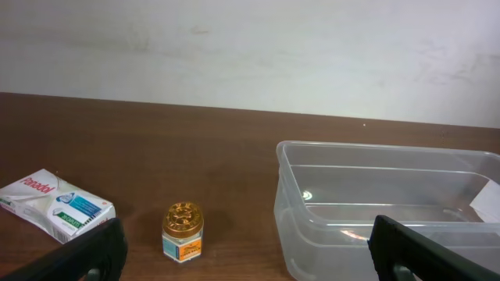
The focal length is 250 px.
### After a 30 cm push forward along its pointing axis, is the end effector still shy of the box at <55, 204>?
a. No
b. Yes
a.

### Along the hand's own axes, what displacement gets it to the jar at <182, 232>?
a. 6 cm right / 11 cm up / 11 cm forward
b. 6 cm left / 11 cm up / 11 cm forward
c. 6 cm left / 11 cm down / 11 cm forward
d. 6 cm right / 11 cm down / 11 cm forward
c.

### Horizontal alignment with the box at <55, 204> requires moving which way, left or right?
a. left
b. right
a.

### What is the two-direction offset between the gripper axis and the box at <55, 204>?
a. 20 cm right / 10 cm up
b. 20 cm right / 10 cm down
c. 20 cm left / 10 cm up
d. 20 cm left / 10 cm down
d.

